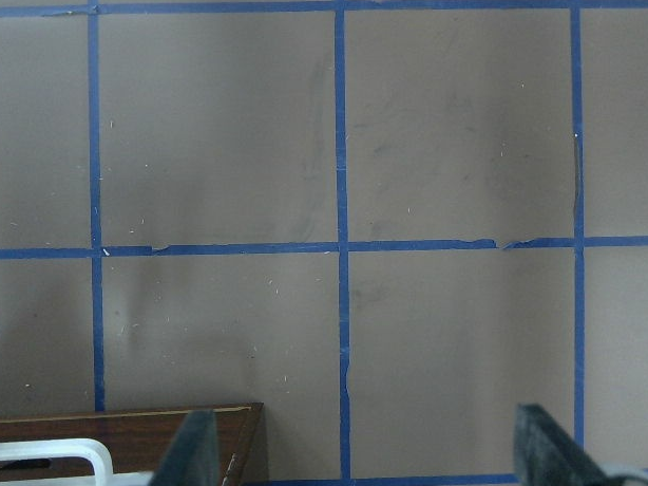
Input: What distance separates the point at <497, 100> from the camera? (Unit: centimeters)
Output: 48.8cm
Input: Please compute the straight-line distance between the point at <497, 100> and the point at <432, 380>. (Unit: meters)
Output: 0.288m
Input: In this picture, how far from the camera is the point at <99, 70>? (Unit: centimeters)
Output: 48.0cm
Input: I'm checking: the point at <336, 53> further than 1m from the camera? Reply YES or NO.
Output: NO
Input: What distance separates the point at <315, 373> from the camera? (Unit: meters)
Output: 0.491m
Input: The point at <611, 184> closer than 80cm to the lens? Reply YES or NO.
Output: YES
